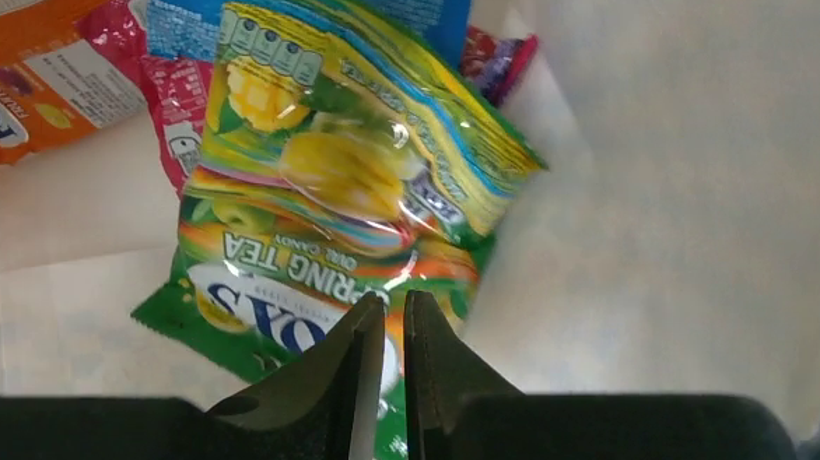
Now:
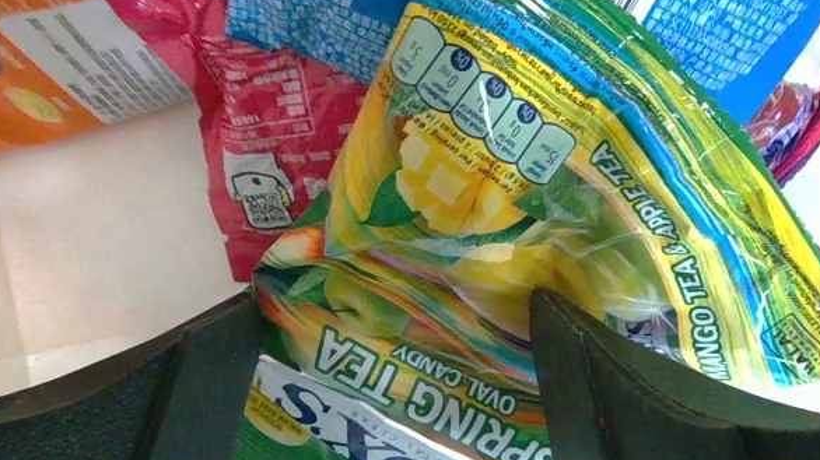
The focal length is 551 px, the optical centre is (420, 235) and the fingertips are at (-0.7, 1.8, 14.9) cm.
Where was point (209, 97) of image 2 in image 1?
[149, 91]
